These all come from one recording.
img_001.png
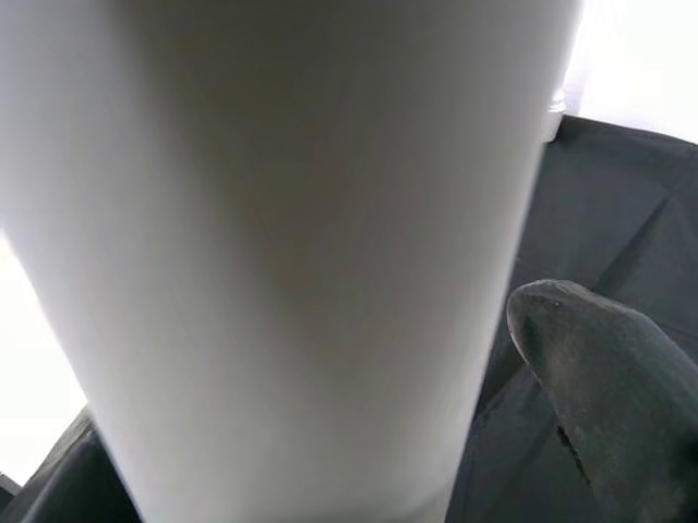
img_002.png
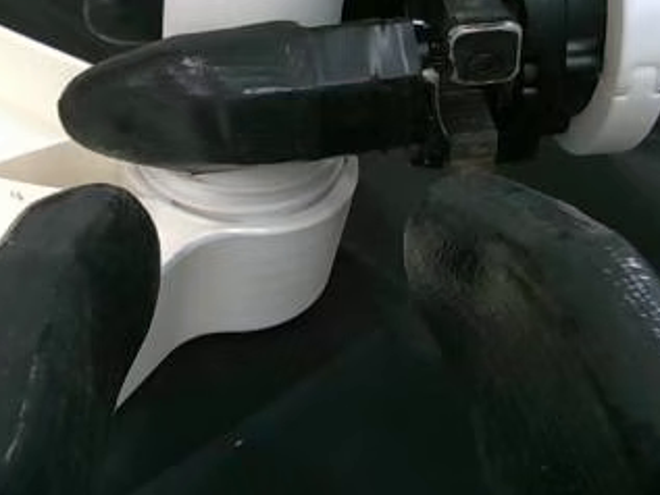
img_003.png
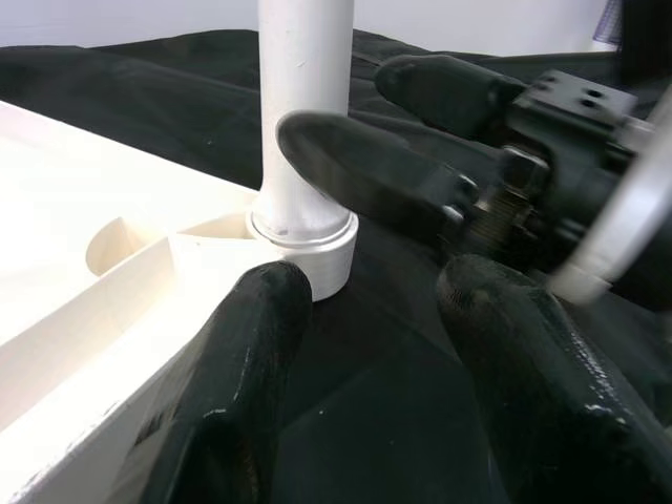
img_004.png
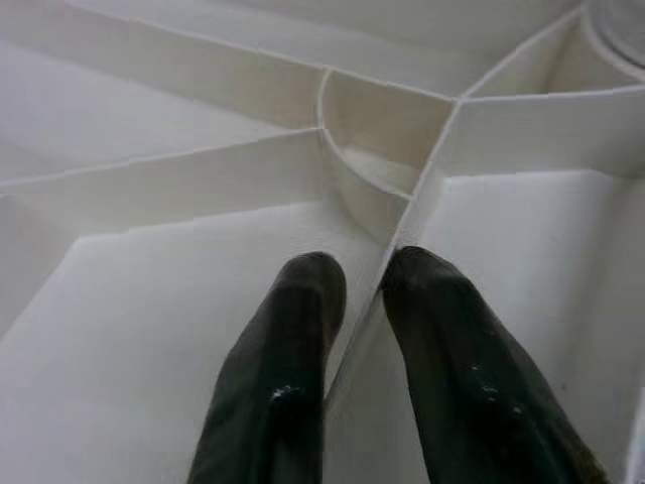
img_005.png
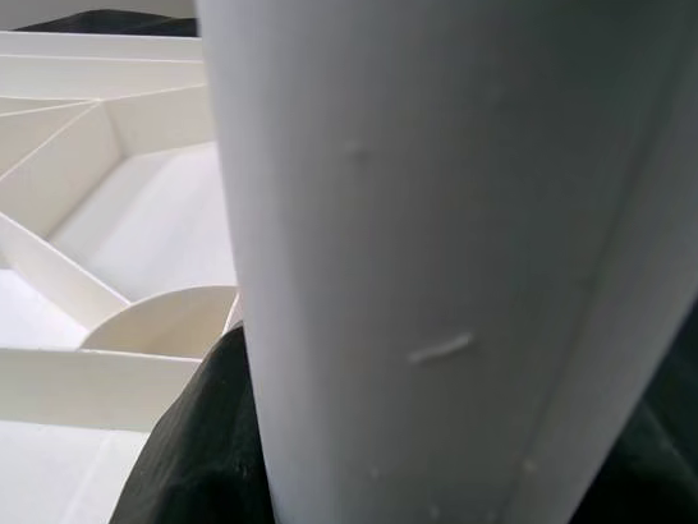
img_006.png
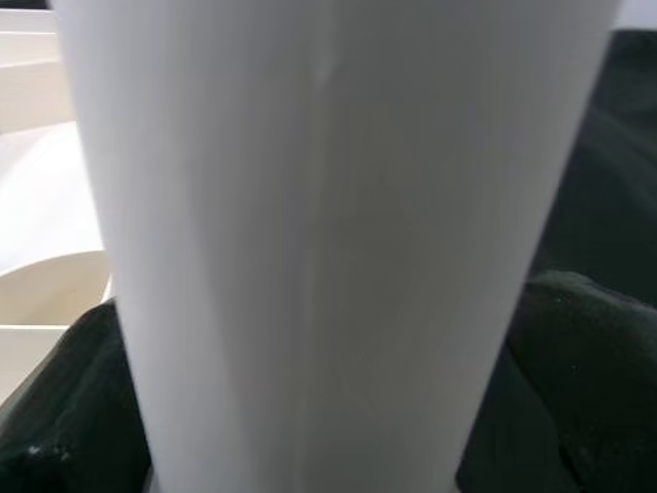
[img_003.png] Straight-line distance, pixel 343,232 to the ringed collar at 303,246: 0.02 metres.
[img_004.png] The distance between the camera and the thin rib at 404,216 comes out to 0.11 metres.
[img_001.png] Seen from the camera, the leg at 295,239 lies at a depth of 0.04 metres.
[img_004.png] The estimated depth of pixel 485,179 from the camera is 0.13 metres.
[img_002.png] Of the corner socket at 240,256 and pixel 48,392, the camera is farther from the corner socket at 240,256.
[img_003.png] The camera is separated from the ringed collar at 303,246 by 0.19 metres.
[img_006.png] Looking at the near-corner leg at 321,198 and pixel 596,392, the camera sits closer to the near-corner leg at 321,198.
